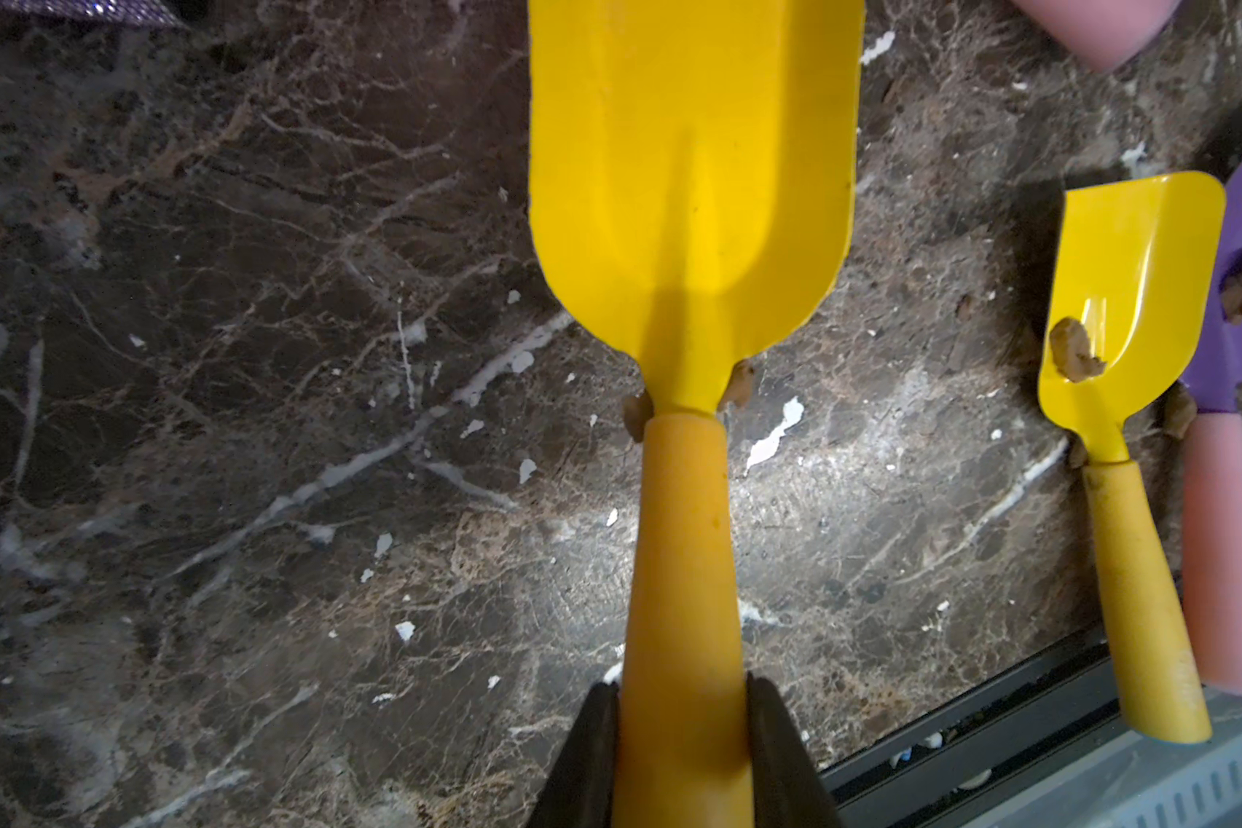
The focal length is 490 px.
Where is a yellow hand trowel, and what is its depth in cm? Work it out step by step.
Position in the image: (1137, 250)
Edges: (1121, 707), (1134, 181)
Size in pixels = sqrt((1134 - 1121)**2 + (707 - 181)**2) = 526 px
Real size ~ 19.5 cm
Depth = focal length * real size / size in pixels = 490 * 19.5 / 526 = 18.2 cm
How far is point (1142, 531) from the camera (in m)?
0.192
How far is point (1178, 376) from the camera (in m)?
0.207
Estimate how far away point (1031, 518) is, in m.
0.212
